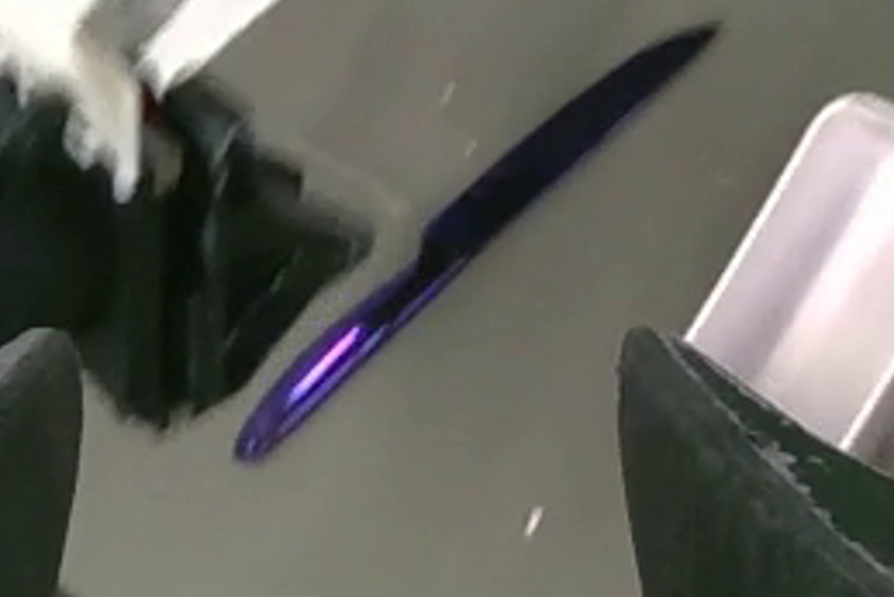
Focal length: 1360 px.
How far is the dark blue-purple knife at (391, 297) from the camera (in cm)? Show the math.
Actual span ≈ 20.3 cm
Edges: (234, 445), (674, 35)
Apparent span = sqrt((674 - 234)^2 + (445 - 35)^2) = 601 px
Depth = focal length * actual span / apparent span = 1360 * 20.3 / 601 = 45.9 cm
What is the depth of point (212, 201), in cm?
31.6
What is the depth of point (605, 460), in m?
0.417
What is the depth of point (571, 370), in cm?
42.6
